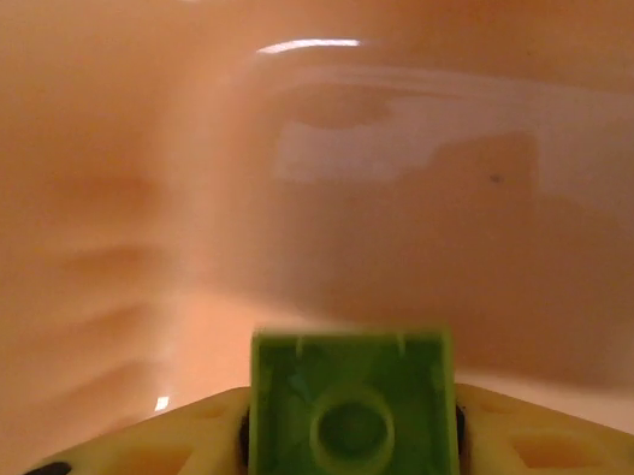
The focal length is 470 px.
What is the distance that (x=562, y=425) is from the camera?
70 millimetres

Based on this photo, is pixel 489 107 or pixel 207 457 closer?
pixel 207 457

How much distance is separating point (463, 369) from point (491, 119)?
55 millimetres

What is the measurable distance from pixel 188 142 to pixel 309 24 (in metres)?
0.036

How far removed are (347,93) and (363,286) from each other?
4.3cm

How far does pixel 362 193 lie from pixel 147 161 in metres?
0.046

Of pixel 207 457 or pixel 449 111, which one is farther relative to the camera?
pixel 449 111

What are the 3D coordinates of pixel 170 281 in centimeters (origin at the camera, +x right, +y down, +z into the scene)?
(-3.6, 1.1, 11.7)

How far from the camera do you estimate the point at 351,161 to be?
0.338 ft

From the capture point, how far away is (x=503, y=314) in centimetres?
9.9

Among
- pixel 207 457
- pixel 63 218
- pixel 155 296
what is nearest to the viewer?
pixel 207 457

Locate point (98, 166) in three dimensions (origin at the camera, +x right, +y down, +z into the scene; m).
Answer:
(-0.041, -0.013, 0.091)

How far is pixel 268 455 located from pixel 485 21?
0.280ft

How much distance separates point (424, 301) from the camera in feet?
0.340

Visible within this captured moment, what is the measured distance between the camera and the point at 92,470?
0.207 ft

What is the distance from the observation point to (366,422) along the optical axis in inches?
2.92

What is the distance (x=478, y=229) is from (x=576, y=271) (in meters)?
0.021

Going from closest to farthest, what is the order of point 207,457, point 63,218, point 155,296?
point 207,457 → point 63,218 → point 155,296

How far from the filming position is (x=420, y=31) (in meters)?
0.087

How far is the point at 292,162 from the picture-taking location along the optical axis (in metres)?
0.106

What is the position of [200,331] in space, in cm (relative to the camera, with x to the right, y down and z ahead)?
(-2.9, 2.3, 12.0)

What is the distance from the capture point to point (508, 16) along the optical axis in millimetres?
83

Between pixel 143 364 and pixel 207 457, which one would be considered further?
pixel 143 364
